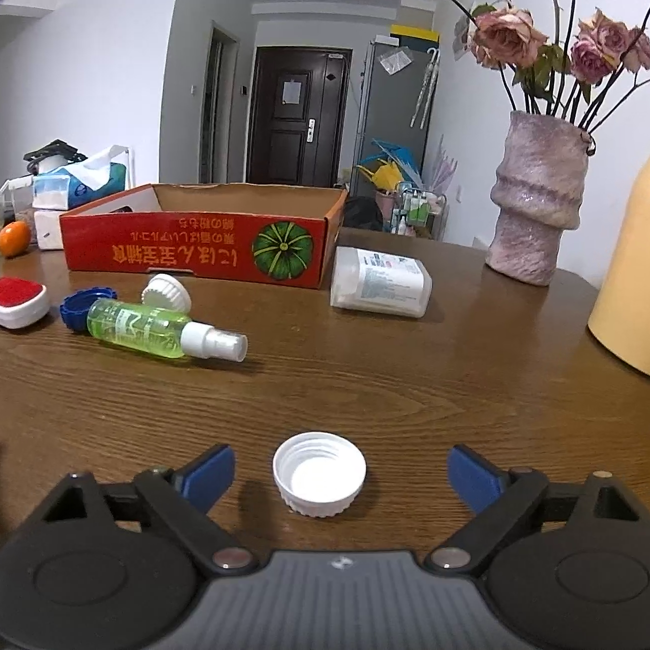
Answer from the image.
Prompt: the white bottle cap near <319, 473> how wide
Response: 4.0 centimeters.

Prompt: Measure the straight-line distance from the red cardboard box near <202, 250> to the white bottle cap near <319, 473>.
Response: 27.1 centimeters.

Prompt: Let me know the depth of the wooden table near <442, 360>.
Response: 27.4 centimeters.

